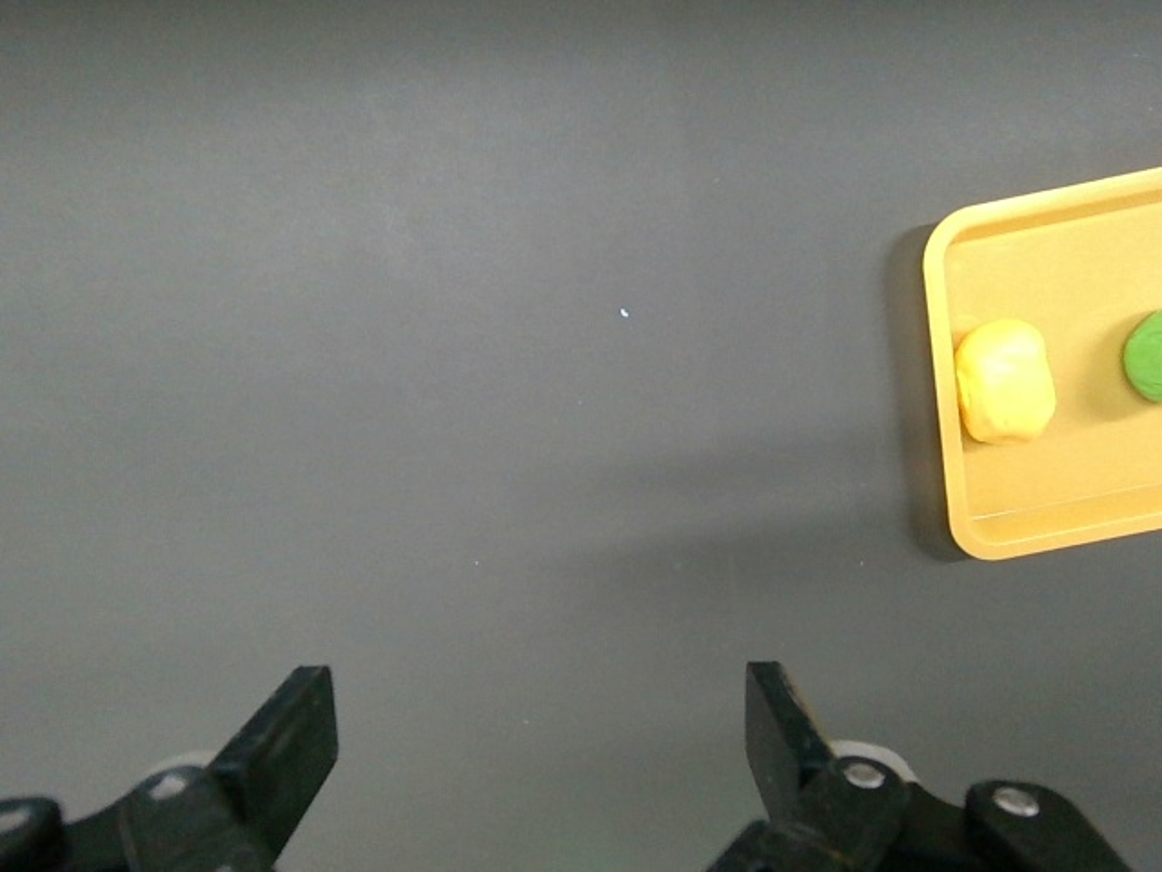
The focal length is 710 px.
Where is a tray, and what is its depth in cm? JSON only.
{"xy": [1017, 535], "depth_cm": 53.3}
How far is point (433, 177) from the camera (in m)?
0.50
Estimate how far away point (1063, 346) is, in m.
0.52
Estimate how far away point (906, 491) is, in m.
0.54
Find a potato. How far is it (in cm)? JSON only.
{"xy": [1003, 380], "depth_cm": 48.2}
